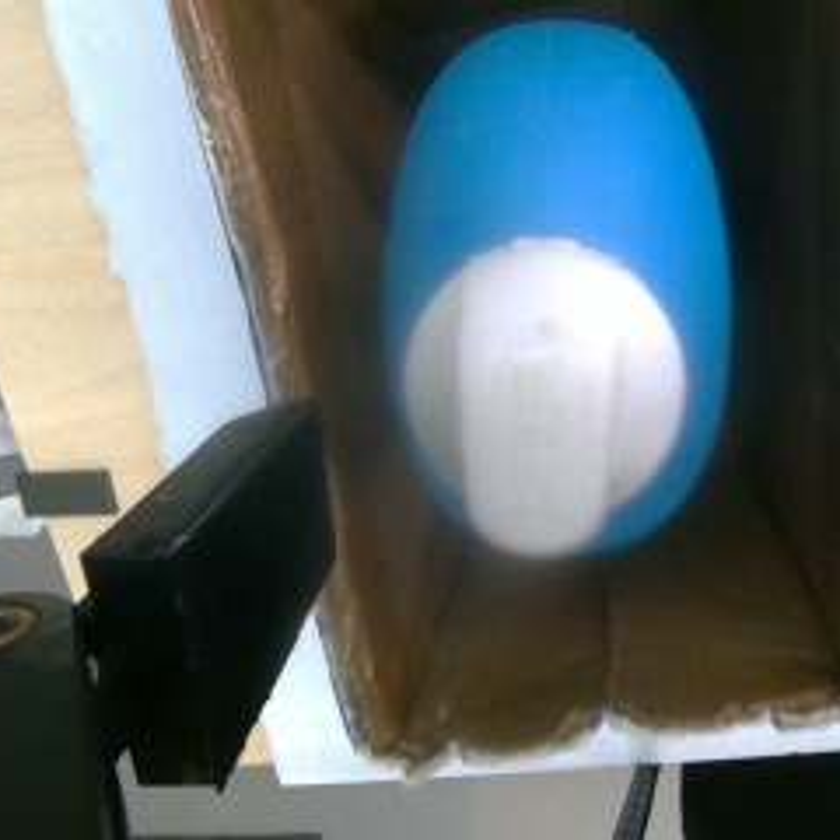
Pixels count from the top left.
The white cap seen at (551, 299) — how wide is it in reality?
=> Roughly 0.031 metres
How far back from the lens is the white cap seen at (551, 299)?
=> Roughly 0.080 metres
